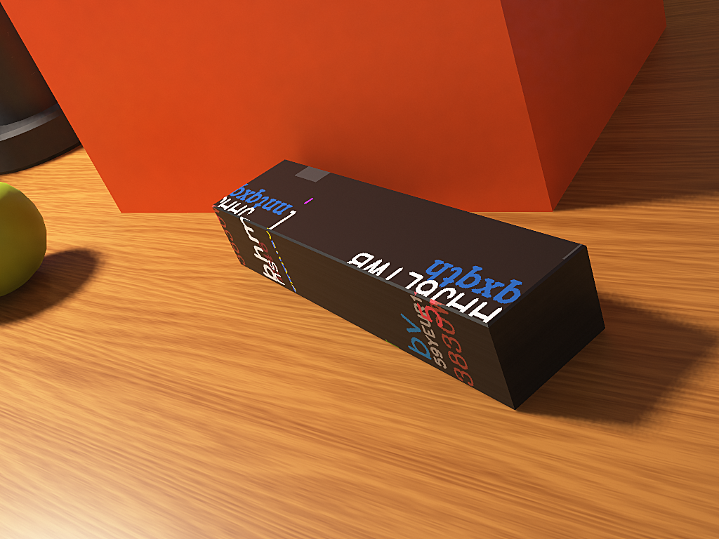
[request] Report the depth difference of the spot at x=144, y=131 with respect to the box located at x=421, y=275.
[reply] Depth-wise, the spot at x=144, y=131 exceeds the box located at x=421, y=275 by 0.186 m.
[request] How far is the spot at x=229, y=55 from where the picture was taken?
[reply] In this image, the depth of the spot at x=229, y=55 is roughly 0.389 m.
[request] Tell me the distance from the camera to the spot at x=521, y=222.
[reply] The spot at x=521, y=222 appears at a camera distance of 0.351 m.
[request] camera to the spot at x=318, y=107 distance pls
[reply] From where the picture was taken, the spot at x=318, y=107 is about 0.381 m away.
